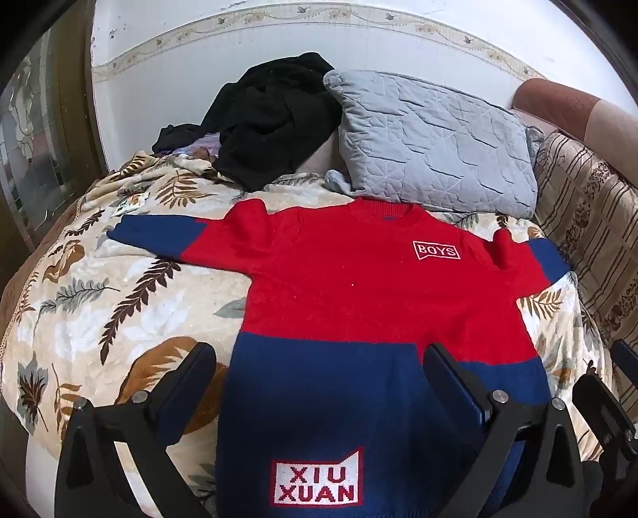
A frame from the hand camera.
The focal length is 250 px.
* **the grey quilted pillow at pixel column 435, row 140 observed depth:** 42.9 centimeters.
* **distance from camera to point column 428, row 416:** 19.5 centimeters.
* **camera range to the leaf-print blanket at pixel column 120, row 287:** 28.2 centimeters.
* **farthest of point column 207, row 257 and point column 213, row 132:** Point column 213, row 132.
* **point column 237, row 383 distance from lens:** 21.3 centimeters.
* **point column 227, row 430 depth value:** 17.7 centimeters.
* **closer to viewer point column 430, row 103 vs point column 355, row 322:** Point column 355, row 322.
